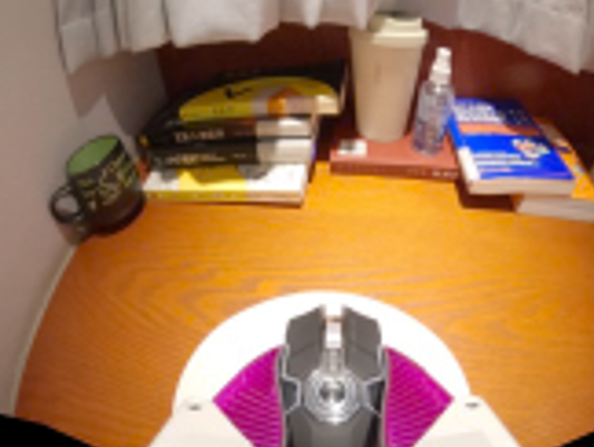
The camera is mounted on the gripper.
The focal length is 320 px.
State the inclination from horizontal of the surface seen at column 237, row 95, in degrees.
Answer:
2°.
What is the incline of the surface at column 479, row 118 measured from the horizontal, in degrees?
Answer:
7°.
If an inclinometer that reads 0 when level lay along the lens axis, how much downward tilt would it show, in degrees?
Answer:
46°.
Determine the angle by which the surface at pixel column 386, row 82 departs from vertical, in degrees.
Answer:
6°.
